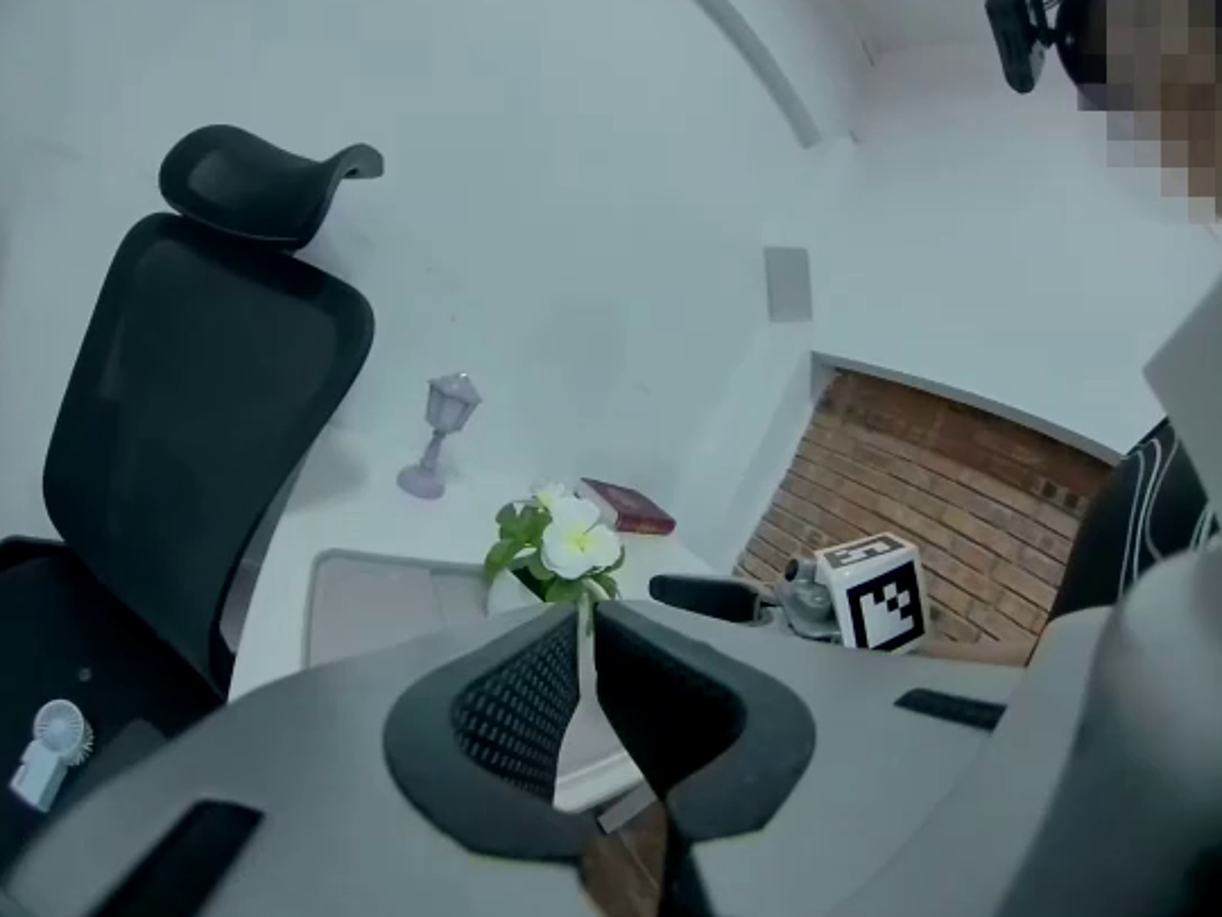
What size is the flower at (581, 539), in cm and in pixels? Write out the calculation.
Real span: about 5.7 cm
Edge pixels: (581, 501), (581, 576)
Apparent span = 576 - 501 = 75 px
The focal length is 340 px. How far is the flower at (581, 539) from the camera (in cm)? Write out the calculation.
Distance = focal length * real span / apparent span = 340 * 5.7 / 75 = 25.8 cm
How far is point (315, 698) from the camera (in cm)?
4.6
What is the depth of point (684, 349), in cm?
82.8
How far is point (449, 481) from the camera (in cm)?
56.2
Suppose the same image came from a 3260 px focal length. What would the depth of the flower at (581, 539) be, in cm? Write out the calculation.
Distance = focal length * real span / apparent span = 3260 * 5.7 / 75 = 247.8 cm
